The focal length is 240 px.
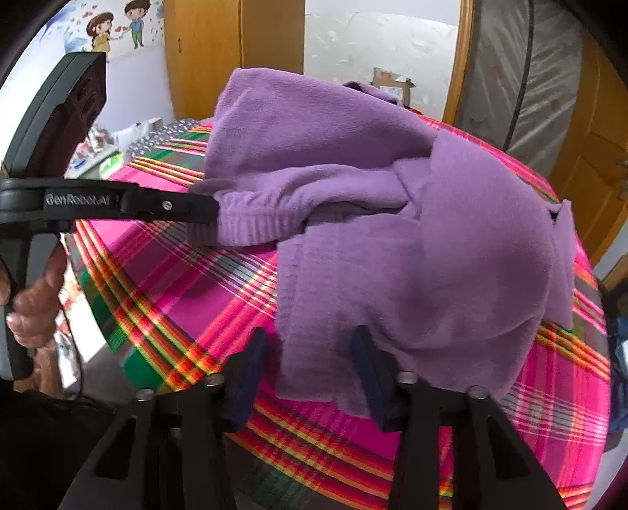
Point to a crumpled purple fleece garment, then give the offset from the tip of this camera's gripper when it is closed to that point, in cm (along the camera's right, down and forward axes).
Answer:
(392, 235), offset (5.9, -6.2, 4.7)

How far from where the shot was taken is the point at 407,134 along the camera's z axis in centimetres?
16.4

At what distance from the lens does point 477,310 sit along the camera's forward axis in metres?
0.110

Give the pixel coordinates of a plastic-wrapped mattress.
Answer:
(521, 70)

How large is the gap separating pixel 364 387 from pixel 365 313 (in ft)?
0.160

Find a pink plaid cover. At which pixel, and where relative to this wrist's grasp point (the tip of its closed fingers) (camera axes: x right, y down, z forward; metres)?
(177,283), offset (-0.099, -0.027, 0.025)

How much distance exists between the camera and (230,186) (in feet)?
0.563

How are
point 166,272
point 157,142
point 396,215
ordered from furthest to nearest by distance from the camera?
point 157,142
point 396,215
point 166,272

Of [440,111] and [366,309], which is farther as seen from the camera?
[440,111]

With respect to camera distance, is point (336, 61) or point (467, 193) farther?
point (336, 61)

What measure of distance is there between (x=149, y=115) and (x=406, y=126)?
192.0 centimetres

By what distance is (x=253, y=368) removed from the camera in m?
0.091

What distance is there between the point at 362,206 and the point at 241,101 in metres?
0.133

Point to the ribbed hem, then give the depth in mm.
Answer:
[251, 227], 161 mm

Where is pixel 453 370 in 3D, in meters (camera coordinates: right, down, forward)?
(0.073, 0.052, 0.103)

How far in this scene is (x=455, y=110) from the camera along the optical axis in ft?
3.140

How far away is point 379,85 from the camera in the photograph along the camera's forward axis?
39.58 inches

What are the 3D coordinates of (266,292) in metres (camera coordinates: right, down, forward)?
(-0.030, 0.015, 0.151)

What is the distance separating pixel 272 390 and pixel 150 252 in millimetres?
153

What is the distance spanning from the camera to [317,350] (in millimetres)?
114

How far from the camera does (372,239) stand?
0.171 meters
